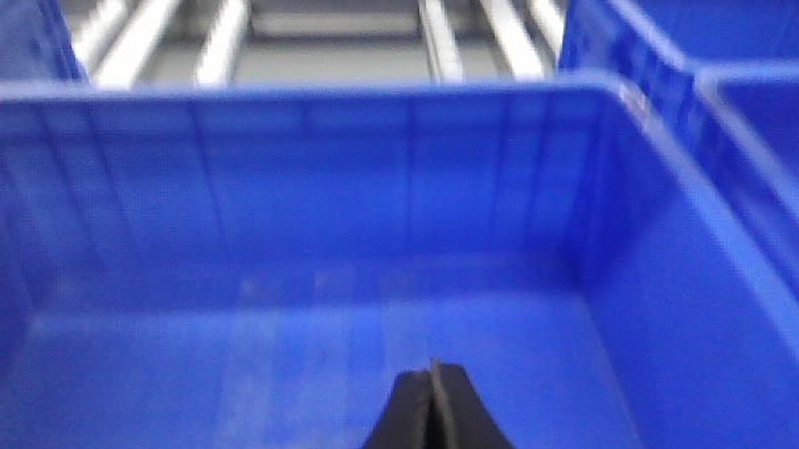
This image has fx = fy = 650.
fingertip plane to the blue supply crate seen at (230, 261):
0.36 m
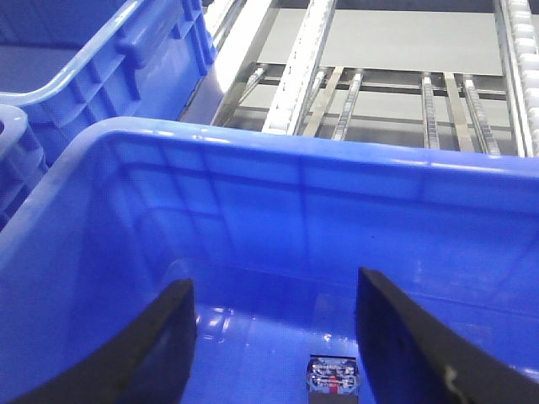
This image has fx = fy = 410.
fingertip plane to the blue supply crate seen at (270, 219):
0.18 m
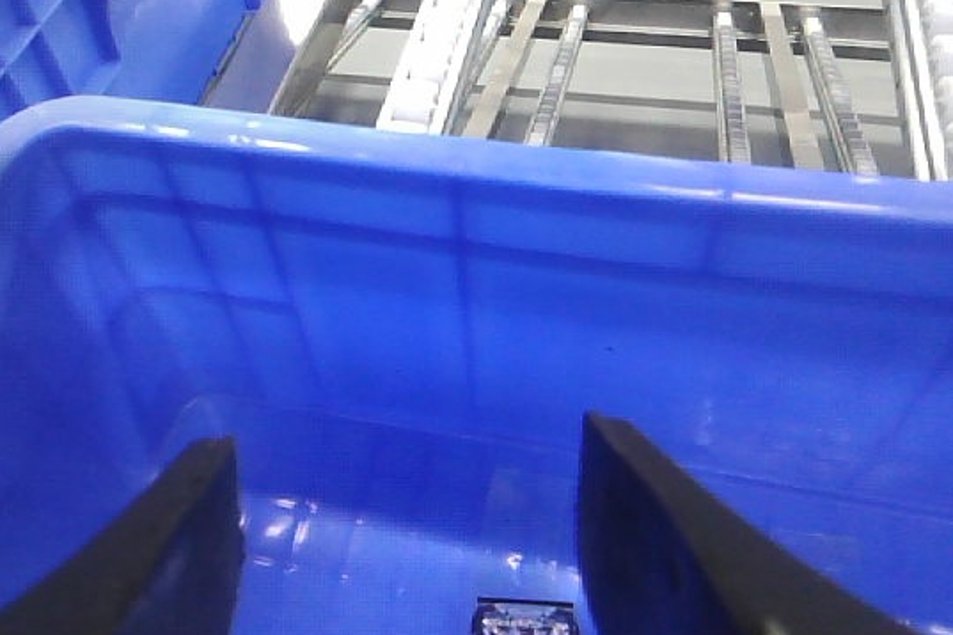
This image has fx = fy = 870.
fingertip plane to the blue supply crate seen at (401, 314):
0.17 m
